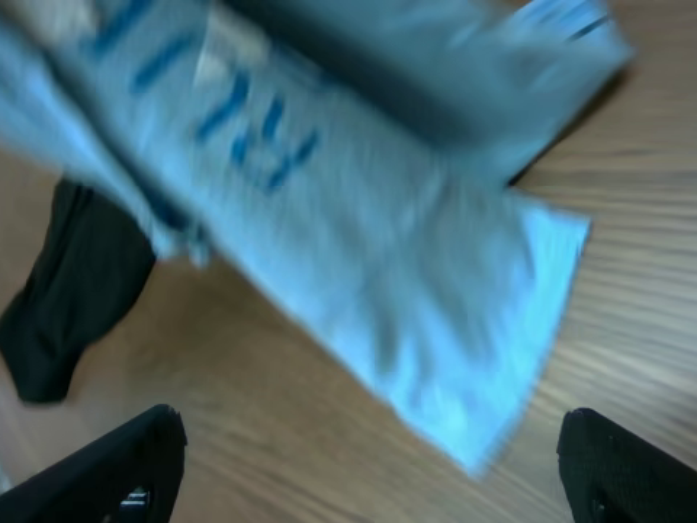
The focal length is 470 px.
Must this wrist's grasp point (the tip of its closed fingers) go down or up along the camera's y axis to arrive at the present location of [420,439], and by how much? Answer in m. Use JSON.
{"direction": "down", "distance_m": 0.084}

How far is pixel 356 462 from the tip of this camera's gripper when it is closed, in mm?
266

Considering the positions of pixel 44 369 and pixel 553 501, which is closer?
pixel 553 501

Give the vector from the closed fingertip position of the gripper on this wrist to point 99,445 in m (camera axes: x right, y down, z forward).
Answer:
(-0.043, -0.006, -0.020)

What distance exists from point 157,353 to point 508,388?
372 millimetres

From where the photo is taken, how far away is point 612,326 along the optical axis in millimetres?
259

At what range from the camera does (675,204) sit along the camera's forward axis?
0.253 meters

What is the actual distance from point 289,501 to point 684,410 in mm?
276

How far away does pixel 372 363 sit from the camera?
1.039 feet

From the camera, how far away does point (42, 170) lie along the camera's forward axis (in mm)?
808

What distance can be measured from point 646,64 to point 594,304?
0.151 m

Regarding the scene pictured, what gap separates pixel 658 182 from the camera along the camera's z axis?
260 millimetres

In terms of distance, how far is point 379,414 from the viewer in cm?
33.4

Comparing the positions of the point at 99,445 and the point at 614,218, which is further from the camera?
the point at 614,218

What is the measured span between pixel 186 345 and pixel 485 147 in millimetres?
344

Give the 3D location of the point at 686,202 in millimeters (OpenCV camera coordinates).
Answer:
(187, -32, 250)

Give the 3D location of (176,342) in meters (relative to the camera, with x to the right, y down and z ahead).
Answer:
(-0.175, 0.082, 0.490)

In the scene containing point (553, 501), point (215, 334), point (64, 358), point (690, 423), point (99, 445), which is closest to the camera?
point (99, 445)

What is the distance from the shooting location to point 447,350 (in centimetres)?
30.4

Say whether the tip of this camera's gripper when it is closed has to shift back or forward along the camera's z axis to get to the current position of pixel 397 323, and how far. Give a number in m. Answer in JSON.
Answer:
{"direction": "forward", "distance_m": 0.213}

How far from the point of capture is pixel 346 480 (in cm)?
33.9

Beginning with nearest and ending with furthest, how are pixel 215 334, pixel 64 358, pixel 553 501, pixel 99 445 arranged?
pixel 99 445, pixel 553 501, pixel 215 334, pixel 64 358

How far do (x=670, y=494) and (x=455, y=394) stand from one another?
244mm

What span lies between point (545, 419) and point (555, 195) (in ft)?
0.451

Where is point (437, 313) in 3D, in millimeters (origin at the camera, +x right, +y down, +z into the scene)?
(59, 34, 306)

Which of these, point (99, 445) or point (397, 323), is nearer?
point (99, 445)

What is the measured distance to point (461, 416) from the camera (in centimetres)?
29.4
